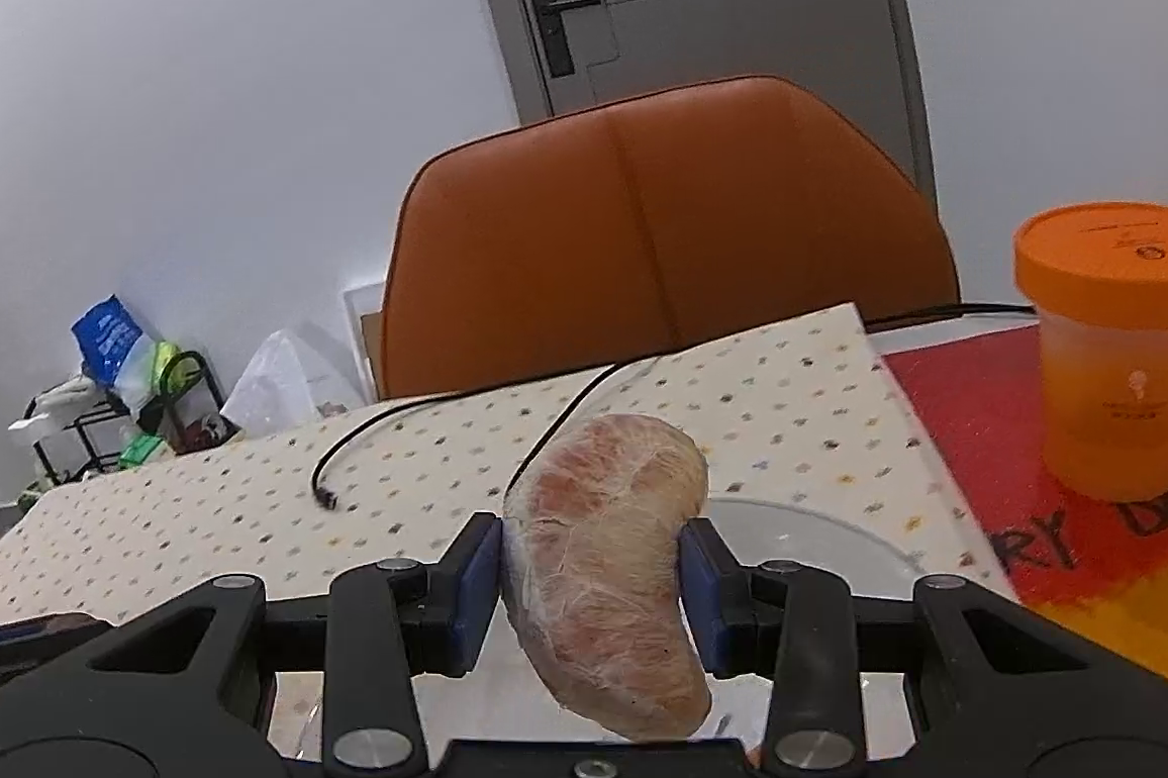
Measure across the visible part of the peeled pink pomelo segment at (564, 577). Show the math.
True size ≈ 2.9 cm
Endpoints: (504, 579), (676, 576)
Size in the image = √((676 - 504)² + (579 - 576)²) = 172 px
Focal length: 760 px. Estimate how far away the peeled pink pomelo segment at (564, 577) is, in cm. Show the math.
Depth = focal length × true size / size in the image = 760 × 2.9 / 172 = 12.8 cm
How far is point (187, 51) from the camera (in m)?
1.55
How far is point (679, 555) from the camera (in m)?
0.12
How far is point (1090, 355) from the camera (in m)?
0.24
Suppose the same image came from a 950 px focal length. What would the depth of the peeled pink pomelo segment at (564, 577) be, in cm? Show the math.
Depth = focal length × true size / size in the image = 950 × 2.9 / 172 = 16.0 cm
